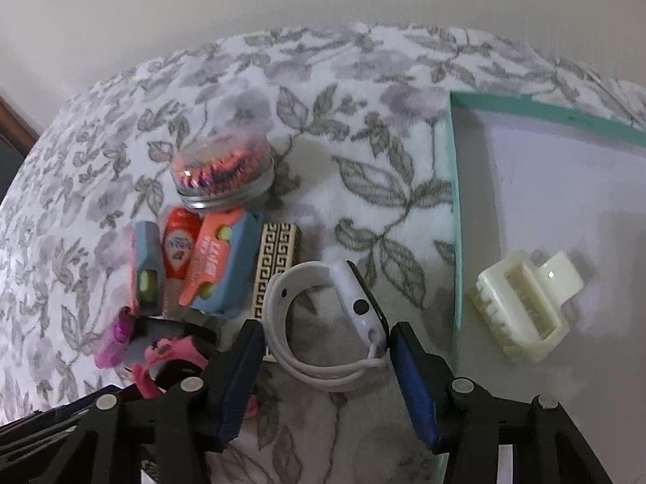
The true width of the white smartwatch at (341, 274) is 5 centimeters.
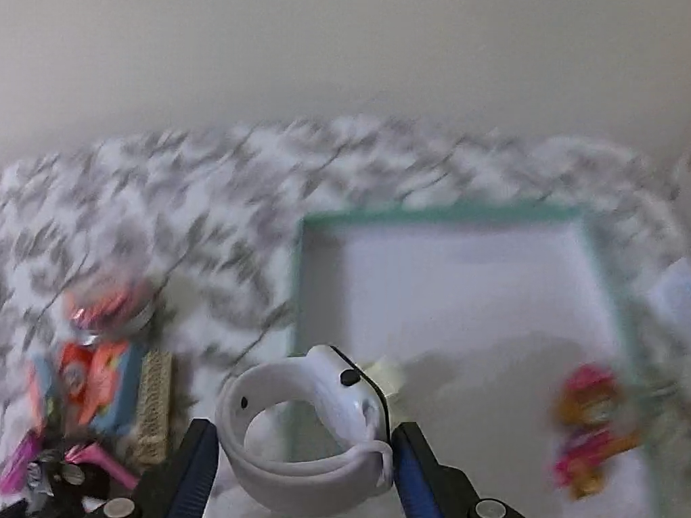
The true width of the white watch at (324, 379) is 5 centimeters.
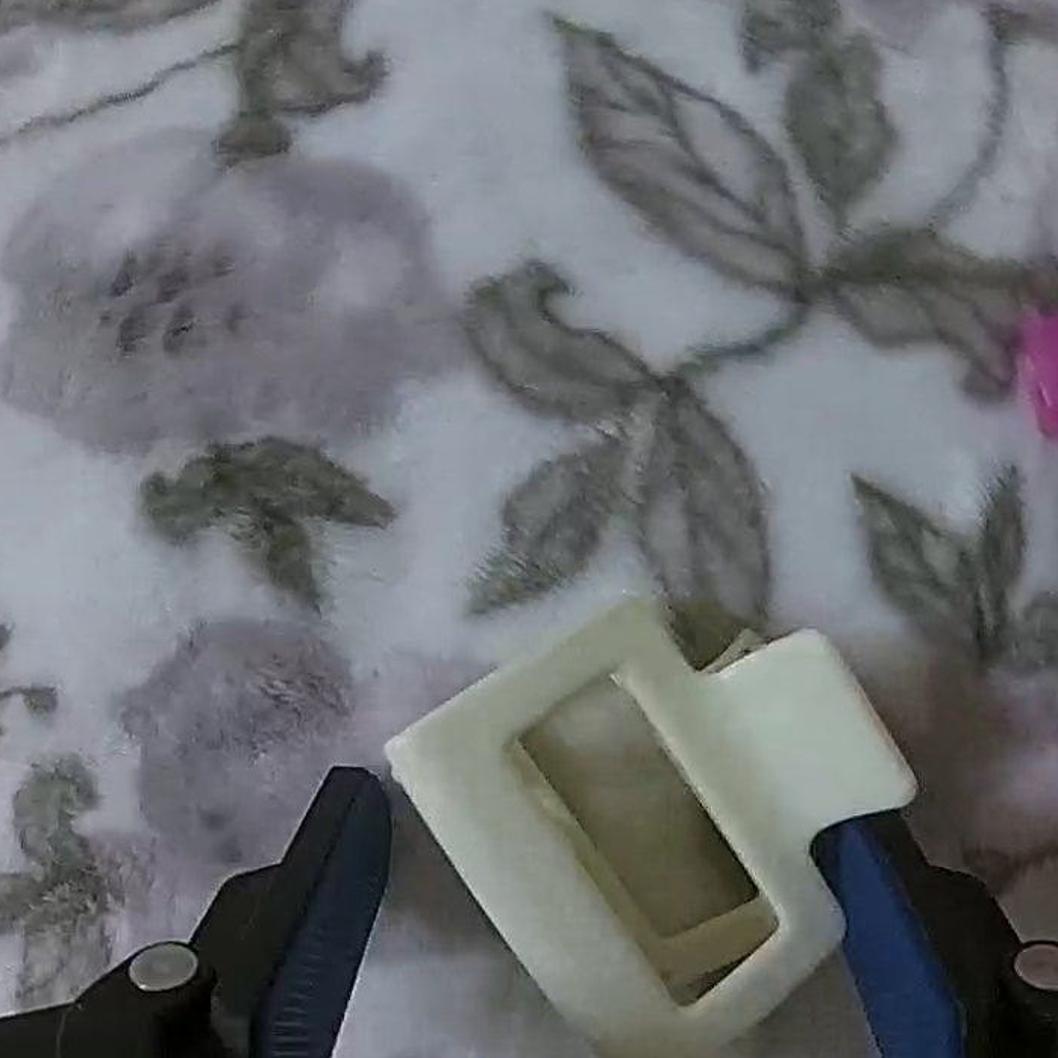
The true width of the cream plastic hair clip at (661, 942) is 5 centimeters.
